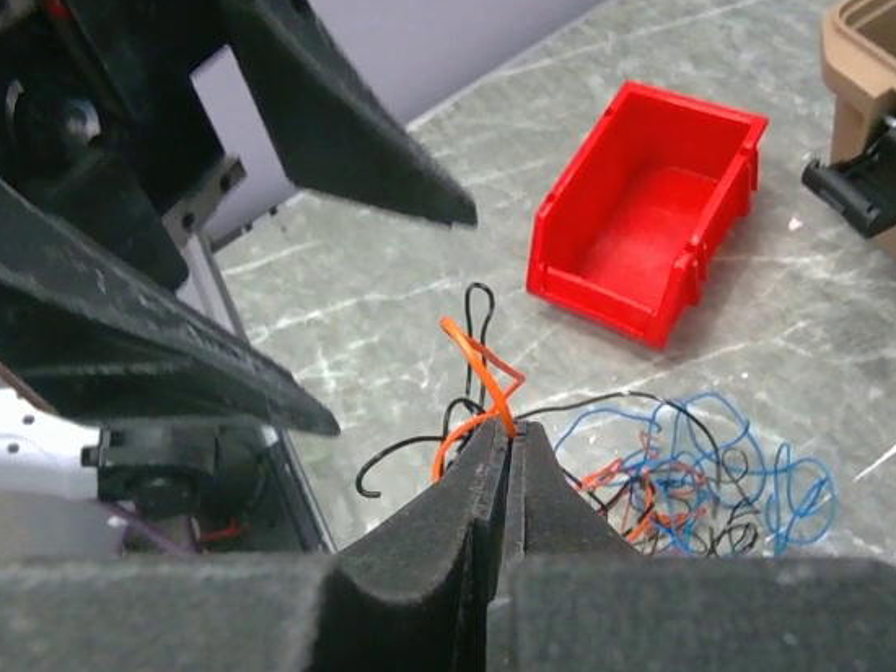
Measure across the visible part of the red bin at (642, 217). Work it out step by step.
Real size: about 18.5 cm
Opposite edges: (583, 316), (706, 101)
Size in pixels = sqrt((706 - 583)^2 + (316 - 101)^2) = 248 px
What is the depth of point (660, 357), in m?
0.533
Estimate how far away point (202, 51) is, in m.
0.208
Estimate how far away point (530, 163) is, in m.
0.647
